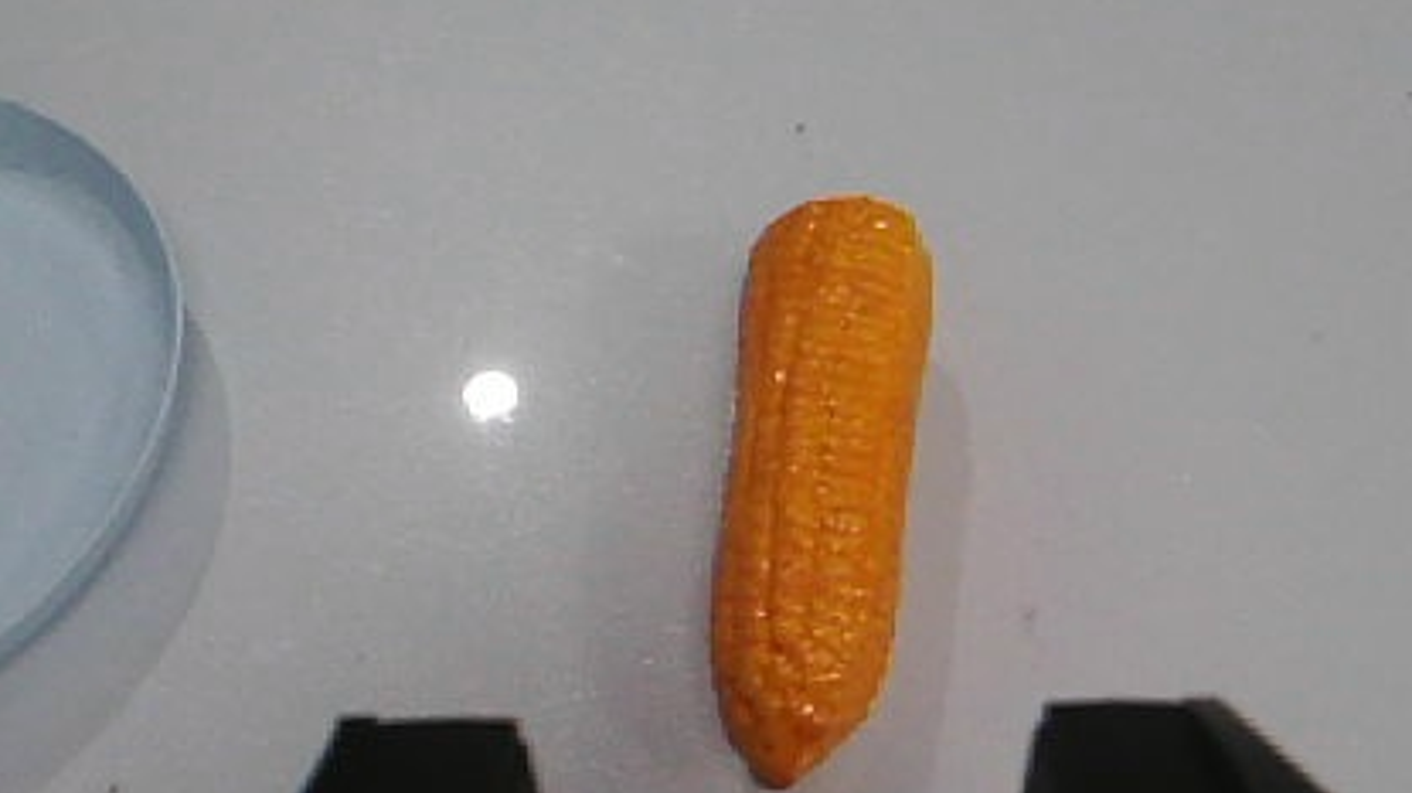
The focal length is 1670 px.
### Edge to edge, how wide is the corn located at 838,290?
It measures about 1.5in.

